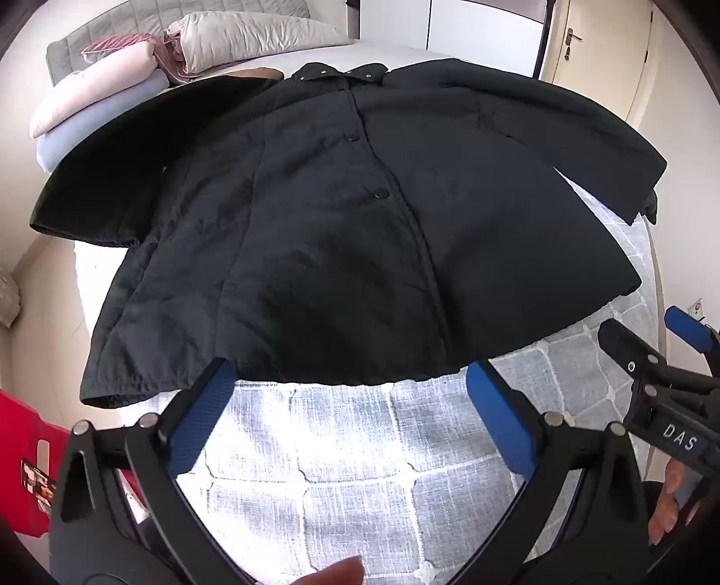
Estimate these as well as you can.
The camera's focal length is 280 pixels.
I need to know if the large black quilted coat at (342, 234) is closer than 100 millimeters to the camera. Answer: no
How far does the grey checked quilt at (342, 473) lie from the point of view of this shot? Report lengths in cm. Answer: approx. 14.8 centimeters
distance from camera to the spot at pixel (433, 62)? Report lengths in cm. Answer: approx. 37.6 centimeters
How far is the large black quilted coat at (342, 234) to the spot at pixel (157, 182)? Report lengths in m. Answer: approx. 0.313 meters
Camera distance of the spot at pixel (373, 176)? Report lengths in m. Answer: approx. 0.277 meters
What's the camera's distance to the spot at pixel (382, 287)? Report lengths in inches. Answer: approx. 7.3 inches
